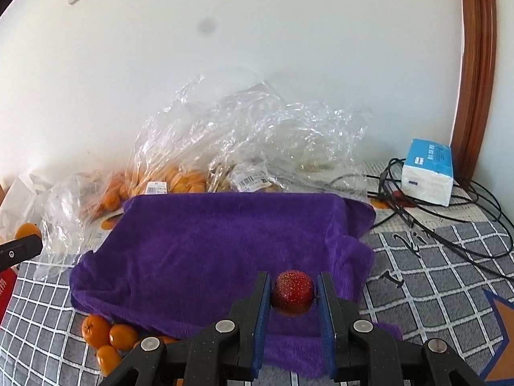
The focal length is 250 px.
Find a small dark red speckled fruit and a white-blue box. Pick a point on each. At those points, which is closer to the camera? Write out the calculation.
Small dark red speckled fruit: pixel (292, 295), depth ≈ 10.7 cm
White-blue box: pixel (427, 171), depth ≈ 34.1 cm
Depths: 10.7 < 34.1
Closer: small dark red speckled fruit
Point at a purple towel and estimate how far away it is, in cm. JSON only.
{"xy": [172, 268], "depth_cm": 28.4}
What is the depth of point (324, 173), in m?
0.410
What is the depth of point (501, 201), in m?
0.374
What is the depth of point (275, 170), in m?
0.376
